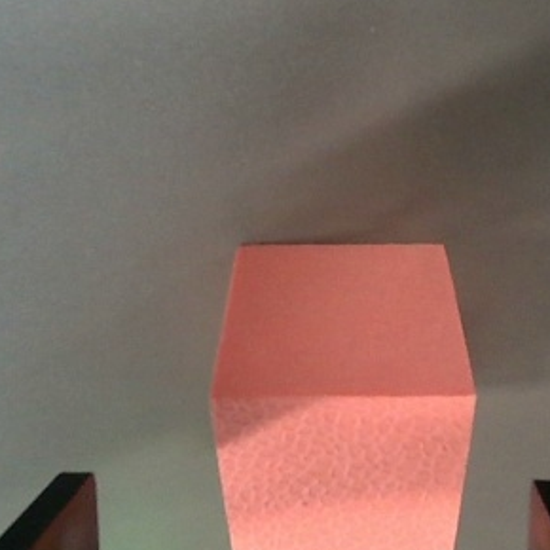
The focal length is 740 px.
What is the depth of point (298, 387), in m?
0.16
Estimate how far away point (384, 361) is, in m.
0.17
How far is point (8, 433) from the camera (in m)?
0.25
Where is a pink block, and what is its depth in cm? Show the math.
Position in the image: (344, 399)
Edges: (213, 401), (473, 401)
Size in pixels = 473 − 213 = 260 px
True size ≈ 5.7 cm
Depth = focal length × true size / size in pixels = 740 × 5.7 / 260 = 16.2 cm
